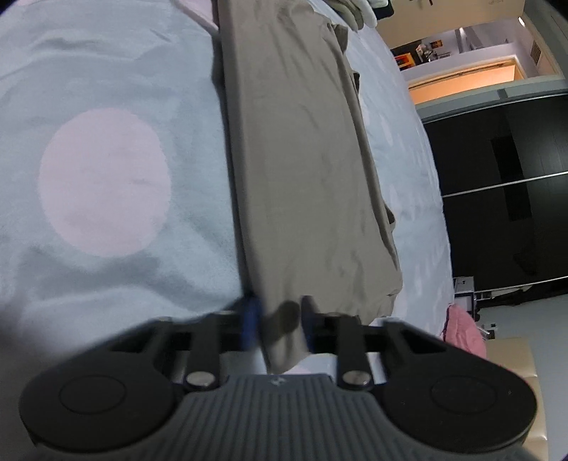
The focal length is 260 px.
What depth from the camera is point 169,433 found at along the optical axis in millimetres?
36

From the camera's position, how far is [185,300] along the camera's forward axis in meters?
0.119

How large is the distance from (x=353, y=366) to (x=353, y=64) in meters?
0.531

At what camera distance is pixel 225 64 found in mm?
148

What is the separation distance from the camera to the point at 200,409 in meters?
0.044

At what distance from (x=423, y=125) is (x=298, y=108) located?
2.598m

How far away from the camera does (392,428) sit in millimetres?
38

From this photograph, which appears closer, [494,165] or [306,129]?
[306,129]

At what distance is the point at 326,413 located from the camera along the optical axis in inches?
1.73

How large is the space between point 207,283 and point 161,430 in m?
0.096

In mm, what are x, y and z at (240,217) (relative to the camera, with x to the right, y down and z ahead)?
(-22, -11, 147)

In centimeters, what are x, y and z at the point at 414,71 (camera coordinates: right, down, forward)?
(196.6, -246.7, 300.8)

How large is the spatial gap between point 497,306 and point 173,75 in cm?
286.4

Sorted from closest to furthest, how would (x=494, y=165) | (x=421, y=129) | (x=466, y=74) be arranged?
(x=421, y=129)
(x=494, y=165)
(x=466, y=74)

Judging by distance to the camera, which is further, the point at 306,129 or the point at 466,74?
the point at 466,74

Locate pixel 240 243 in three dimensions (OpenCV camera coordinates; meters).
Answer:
(-0.023, 0.003, 0.148)

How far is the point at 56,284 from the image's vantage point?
7.4cm

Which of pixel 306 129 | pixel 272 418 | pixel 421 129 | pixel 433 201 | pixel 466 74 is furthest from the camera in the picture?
pixel 466 74

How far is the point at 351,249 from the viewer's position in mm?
221

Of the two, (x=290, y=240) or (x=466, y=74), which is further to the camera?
(x=466, y=74)

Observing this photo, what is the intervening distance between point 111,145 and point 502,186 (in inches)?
104.50

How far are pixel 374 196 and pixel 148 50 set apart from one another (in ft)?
0.885

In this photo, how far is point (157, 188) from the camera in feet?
0.379
